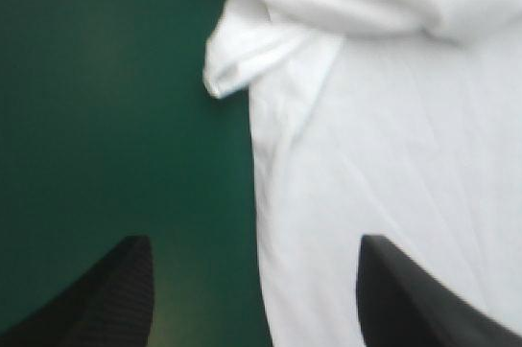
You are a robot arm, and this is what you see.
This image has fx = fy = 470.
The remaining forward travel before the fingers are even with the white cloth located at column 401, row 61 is 217 mm.
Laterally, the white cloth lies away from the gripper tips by 100 mm to the right.
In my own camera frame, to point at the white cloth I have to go up.
